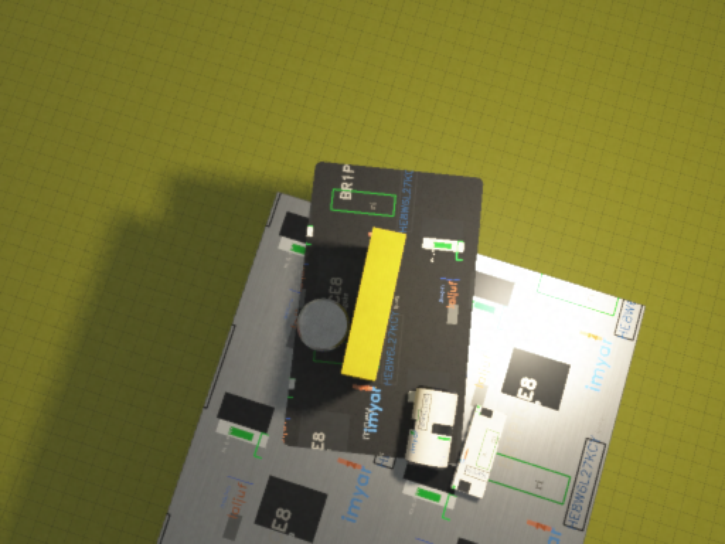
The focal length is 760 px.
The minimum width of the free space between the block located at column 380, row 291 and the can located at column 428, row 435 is 6.9 cm.
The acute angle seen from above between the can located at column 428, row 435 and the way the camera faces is 10°.
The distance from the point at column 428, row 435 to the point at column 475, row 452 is 9.6 cm.
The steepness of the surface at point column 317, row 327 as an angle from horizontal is 0°.
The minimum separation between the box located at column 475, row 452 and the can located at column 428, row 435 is 2.2 cm.
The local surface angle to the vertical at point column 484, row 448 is 90°.
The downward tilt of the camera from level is 81°.
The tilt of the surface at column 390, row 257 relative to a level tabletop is 0°.
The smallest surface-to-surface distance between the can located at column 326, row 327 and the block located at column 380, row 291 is 0.7 cm.
